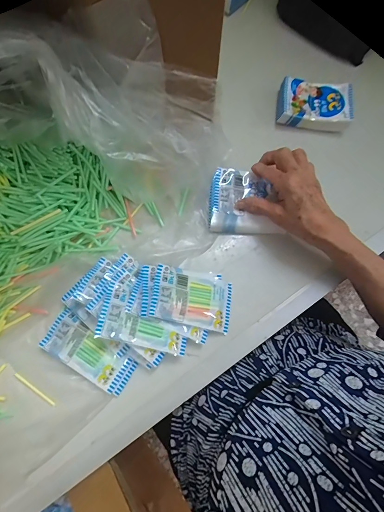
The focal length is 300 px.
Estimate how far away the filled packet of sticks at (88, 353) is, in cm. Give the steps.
Edges: (51, 325), (130, 379)
True size ~ 11.4 cm
Size in pixels = sqrt((130 - 51)**2 + (379 - 325)**2) = 96 px
Distance from the camera = focal length * true size / size in pixels = 300 * 11.4 / 96 = 35.6 cm
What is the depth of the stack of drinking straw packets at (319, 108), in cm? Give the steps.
Edges: (276, 101), (353, 110)
True size ~ 11.8 cm
Size in pixels = sqrt((353 - 276)**2 + (110 - 101)**2) = 78 px
Distance from the camera = focal length * true size / size in pixels = 300 * 11.8 / 78 = 45.4 cm
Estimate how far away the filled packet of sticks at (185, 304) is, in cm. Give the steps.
Edges: (152, 291), (230, 308)
True size ~ 9.9 cm
Size in pixels = sqrt((230 - 152)**2 + (308 - 291)**2) = 80 px
Distance from the camera = focal length * true size / size in pixels = 300 * 9.9 / 80 = 37.1 cm
